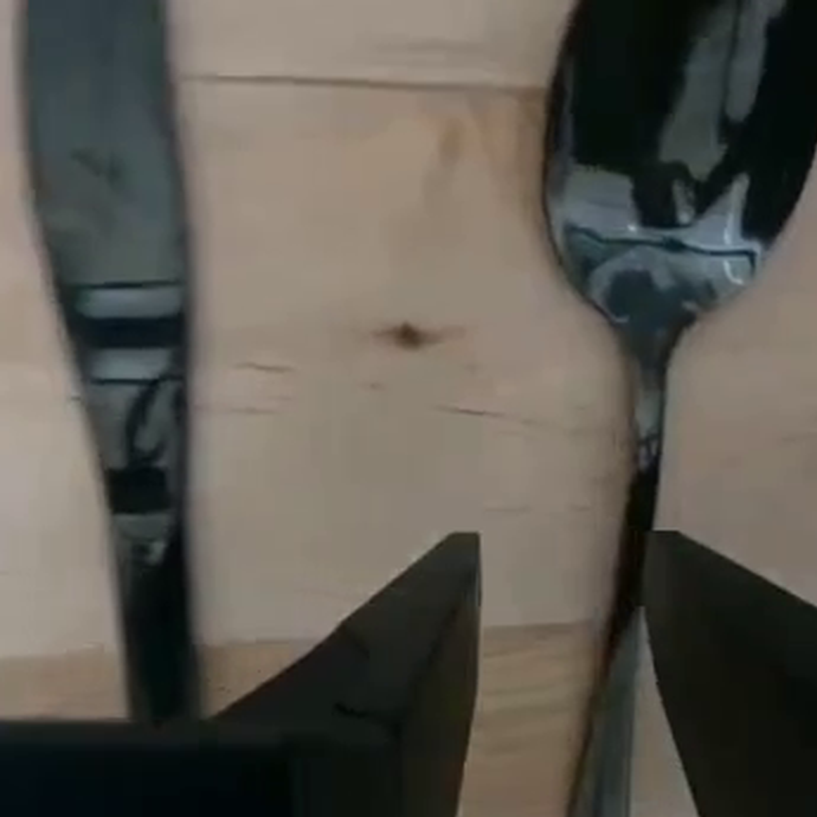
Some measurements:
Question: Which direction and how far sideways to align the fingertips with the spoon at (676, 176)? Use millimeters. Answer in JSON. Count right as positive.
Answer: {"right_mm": 20}

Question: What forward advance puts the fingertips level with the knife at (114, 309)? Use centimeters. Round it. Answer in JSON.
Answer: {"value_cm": 2}

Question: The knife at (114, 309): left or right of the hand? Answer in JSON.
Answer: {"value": "left"}

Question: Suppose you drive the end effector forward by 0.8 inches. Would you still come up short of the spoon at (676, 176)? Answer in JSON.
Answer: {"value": true}

